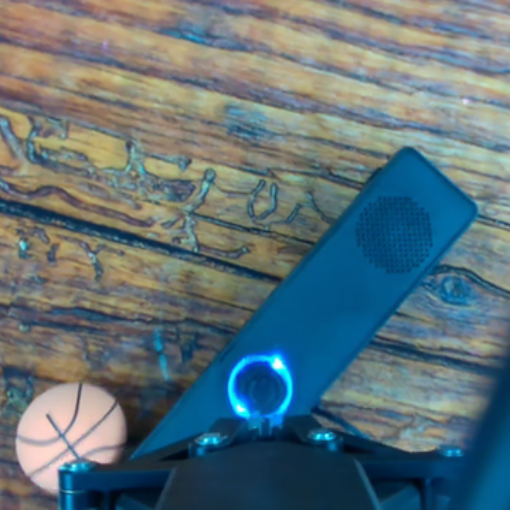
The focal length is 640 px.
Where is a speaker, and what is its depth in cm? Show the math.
Pixel: (319, 318)
Edges: (269, 298), (346, 364)
Apparent size = sqrt((346 - 269)**2 + (364 - 298)**2) = 101 px
Real size ~ 5.7 cm
Depth = focal length * real size / apparent size = 640 * 5.7 / 101 = 36.1 cm
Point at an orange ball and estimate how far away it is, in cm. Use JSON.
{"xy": [71, 429], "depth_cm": 34.6}
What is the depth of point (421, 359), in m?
0.424
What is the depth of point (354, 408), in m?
0.421
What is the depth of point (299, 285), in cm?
35.9
